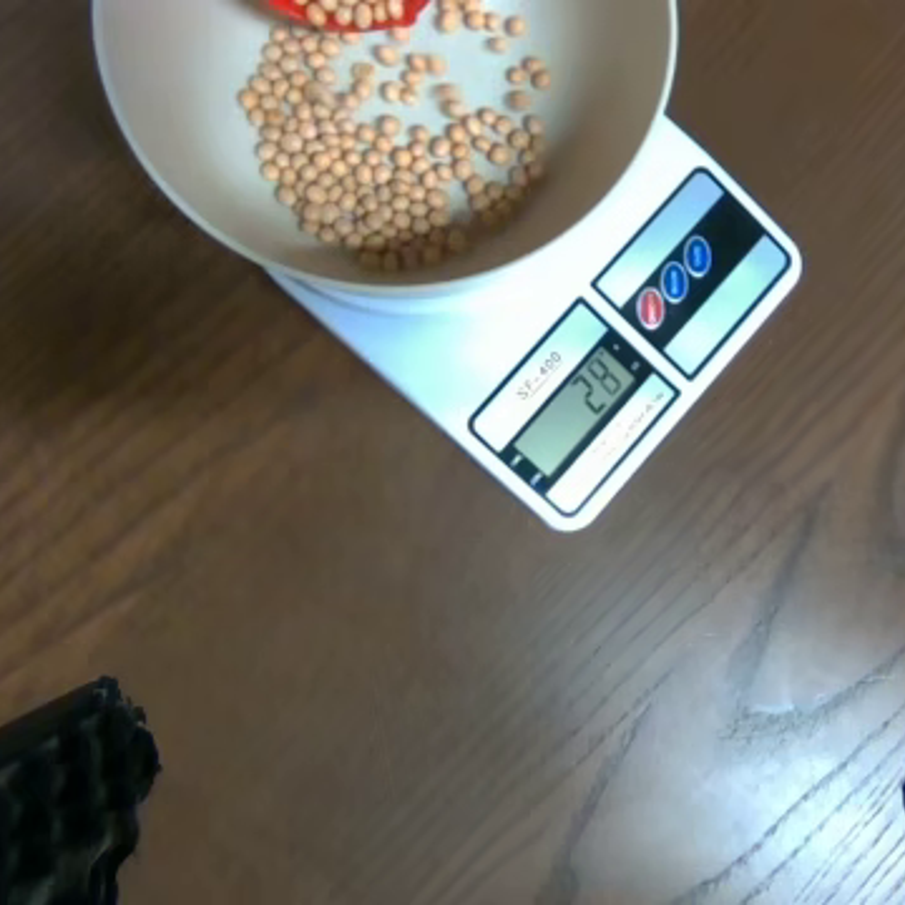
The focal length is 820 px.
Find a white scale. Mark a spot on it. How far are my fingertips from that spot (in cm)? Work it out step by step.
Where the fingertips would meet: pixel (526, 742), depth ≈ 9.5 cm
White scale: pixel (561, 375), depth ≈ 31.6 cm
Ahead = object depth − fingertip depth = 31.6 − 9.5 = 22.1 cm
Right of the fingertips ≈ 1.1 cm
Down from the fingertips ≈ -6.3 cm
Distance = √(ahead² + right² + down²) = √(22.1² + 1.1² + (-6.3)²) = 23.0 cm
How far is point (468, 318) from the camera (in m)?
0.311
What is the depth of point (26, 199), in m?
0.321
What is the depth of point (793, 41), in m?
0.355
